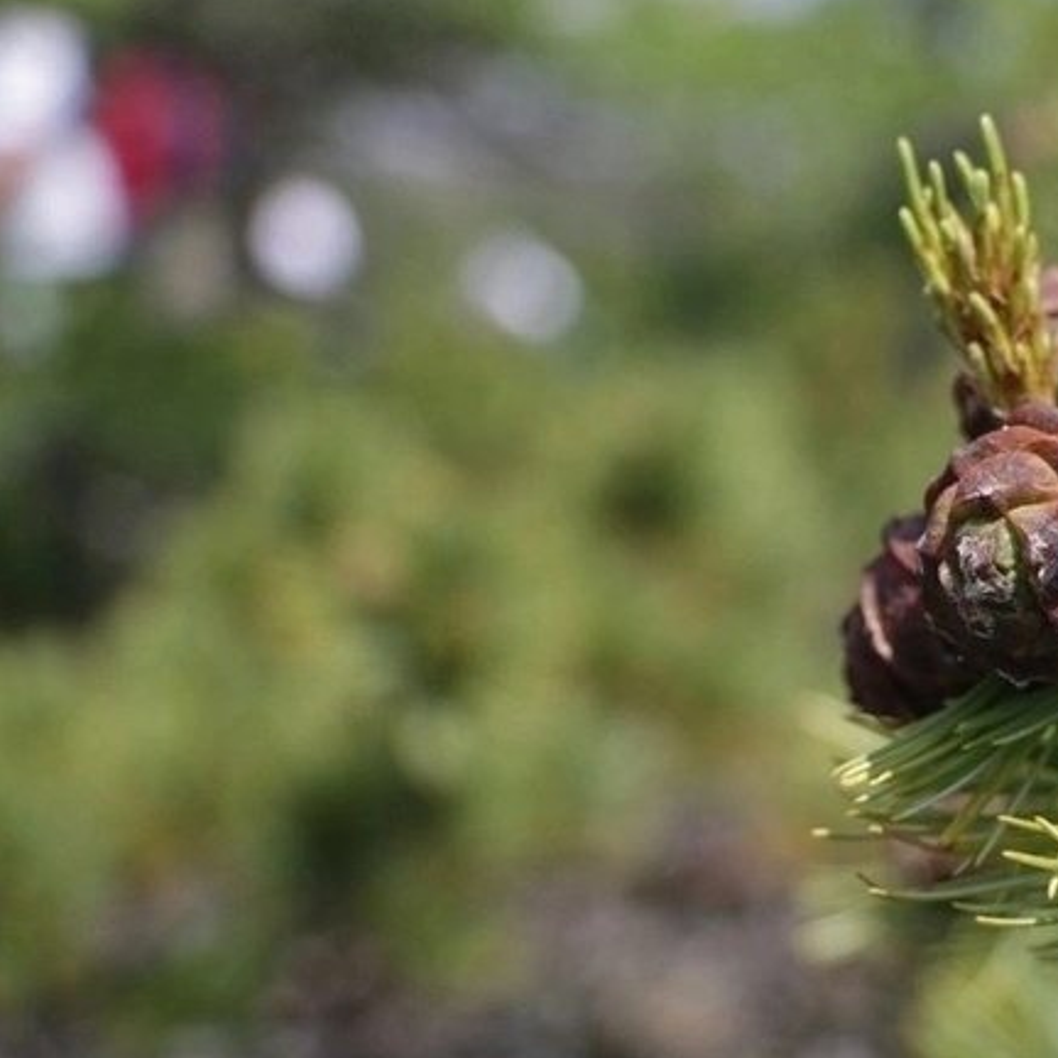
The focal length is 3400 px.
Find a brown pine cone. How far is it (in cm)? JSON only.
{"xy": [1049, 544], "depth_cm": 49.8}
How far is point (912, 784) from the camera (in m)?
0.54
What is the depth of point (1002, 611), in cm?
50.3
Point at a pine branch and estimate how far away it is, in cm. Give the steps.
Location: (980, 270)
Edge pixels: (956, 153), (1017, 405)
Size in pixels = √((1017 - 956)² + (405 - 153)²) = 259 px
Real size ≈ 4.0 cm
Depth = focal length × real size / size in pixels = 3400 × 4.0 / 259 = 52.5 cm
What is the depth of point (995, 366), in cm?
52.7
